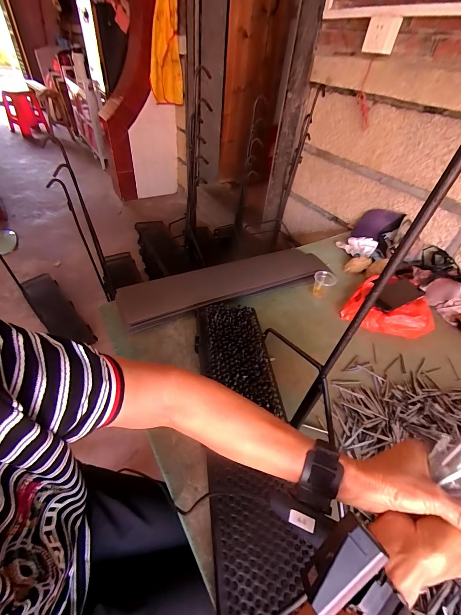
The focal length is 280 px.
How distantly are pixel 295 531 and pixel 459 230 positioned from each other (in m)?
1.031

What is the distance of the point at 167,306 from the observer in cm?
74.3

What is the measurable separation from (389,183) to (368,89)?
393mm

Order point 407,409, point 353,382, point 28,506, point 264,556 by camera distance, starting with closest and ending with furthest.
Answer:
point 28,506, point 264,556, point 407,409, point 353,382

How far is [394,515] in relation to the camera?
0.884 ft

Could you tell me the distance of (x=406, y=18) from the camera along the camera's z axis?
937 millimetres

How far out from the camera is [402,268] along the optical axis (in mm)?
1006

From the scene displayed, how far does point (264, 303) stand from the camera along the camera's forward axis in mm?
823

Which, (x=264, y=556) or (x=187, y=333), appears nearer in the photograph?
(x=264, y=556)

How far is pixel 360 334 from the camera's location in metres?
0.749

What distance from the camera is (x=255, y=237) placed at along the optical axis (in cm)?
155.5

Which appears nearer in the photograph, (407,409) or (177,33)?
(407,409)

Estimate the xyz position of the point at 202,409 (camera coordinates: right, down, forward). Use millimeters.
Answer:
(-30, 111, 304)

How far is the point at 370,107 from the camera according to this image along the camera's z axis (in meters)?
1.063

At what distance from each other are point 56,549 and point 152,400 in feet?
0.522

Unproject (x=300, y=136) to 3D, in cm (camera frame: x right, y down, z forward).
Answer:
(33.0, -81.0, 132.9)

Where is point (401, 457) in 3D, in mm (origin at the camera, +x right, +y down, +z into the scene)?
(172, 151, 282)

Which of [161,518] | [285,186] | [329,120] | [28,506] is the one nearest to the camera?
[28,506]

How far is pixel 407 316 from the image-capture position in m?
0.748

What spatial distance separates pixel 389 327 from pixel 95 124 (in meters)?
2.547

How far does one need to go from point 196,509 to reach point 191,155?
103.8cm

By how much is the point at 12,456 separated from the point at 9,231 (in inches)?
79.96

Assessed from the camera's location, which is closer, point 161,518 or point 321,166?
point 161,518
